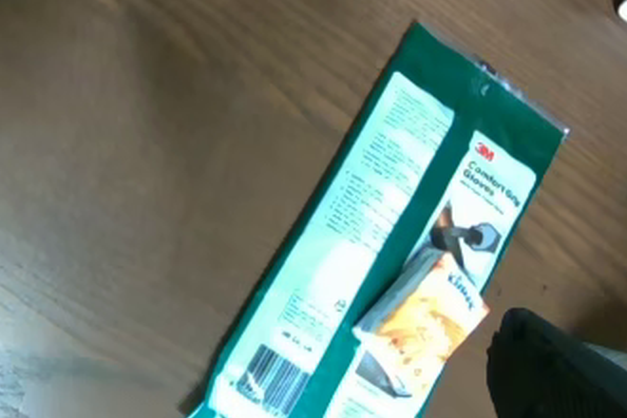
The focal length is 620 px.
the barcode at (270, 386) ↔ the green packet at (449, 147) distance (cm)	19
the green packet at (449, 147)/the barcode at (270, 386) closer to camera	barcode
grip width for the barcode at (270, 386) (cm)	4
